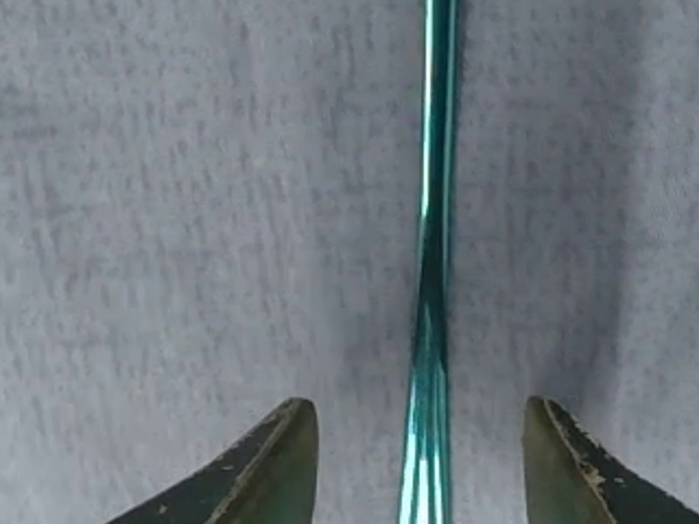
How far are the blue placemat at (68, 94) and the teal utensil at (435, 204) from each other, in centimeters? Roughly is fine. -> Roughly 6 centimeters.
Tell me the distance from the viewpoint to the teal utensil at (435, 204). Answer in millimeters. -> Roughly 138 millimeters.
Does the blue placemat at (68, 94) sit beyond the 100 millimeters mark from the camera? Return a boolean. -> True
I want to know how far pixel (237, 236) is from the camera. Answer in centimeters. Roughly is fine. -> Roughly 15 centimeters.
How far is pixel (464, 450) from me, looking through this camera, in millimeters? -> Roughly 157 millimeters.
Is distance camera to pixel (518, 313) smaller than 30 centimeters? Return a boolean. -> True
